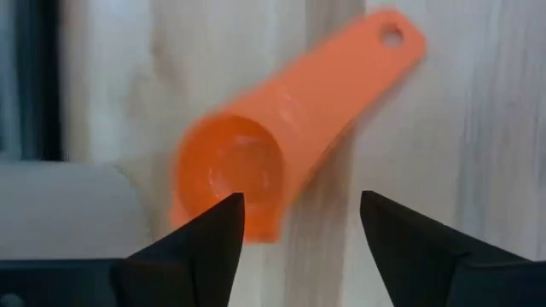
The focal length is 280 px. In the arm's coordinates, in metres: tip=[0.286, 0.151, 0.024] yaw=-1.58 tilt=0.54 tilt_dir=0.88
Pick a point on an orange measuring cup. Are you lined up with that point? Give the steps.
Orange measuring cup: pixel (252, 150)
Going straight down, the gripper lands at: (322, 194)
Offset right in the picture ≈ -0.032 m
Offset up in the picture ≈ 0.022 m
Picture right, in the arm's axes = (cos(yaw), sin(yaw)) = (cos(-1.58), sin(-1.58)) = (-0.009, -1.000)
Picture up, in the arm's axes = (-sin(yaw), cos(yaw)) = (1.000, -0.009)
Move = offset right × picture right + offset up × picture up = -0.032 × (-0.009, -1.000) + 0.022 × (1.000, -0.009) = (0.022, 0.032) m
Target = tip + move = (0.286, 0.151) + (0.022, 0.032) = (0.308, 0.183) m
Distance to move = √(0.022² + 0.032²) = 0.039 m
Lined up (within 0.02 m)? 0.039 ≥ 0.02, so no
